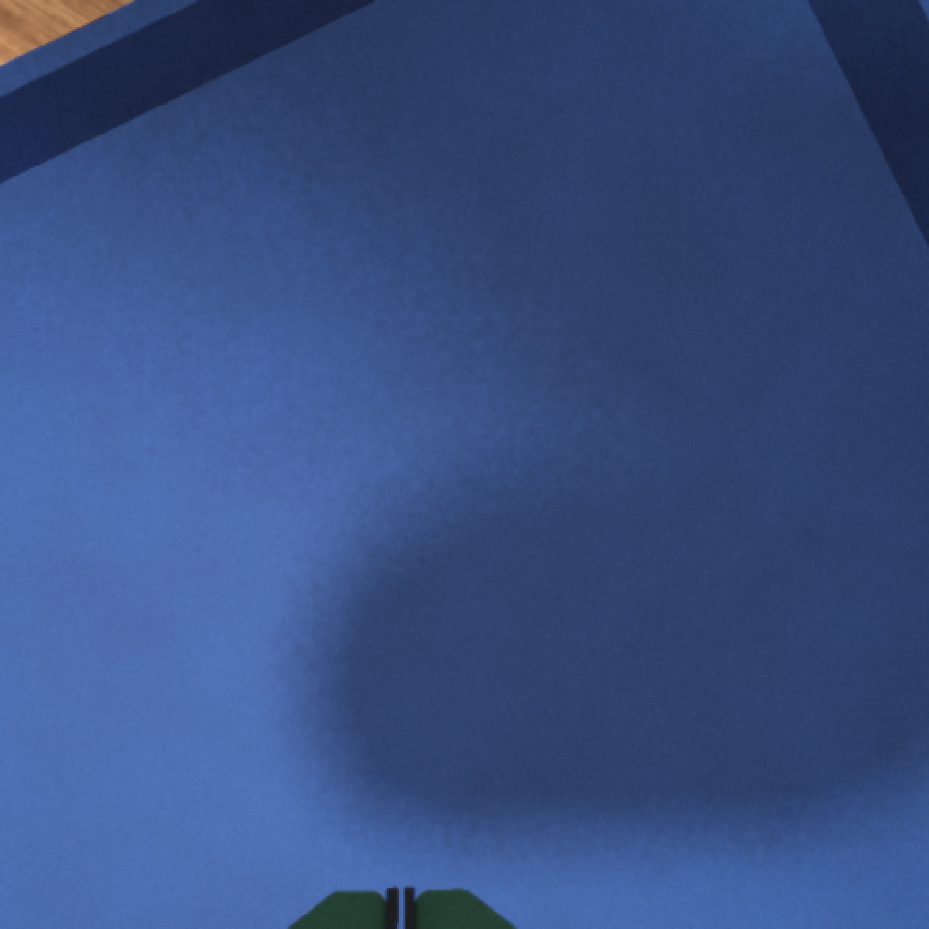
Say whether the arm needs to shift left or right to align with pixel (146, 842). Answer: I'd say left.
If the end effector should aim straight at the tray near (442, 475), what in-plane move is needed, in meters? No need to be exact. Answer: 0.01 m to the right and 0.06 m up in the end effector's frame.
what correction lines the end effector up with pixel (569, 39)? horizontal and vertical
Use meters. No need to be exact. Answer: 0.03 m to the right and 0.14 m up should do it.
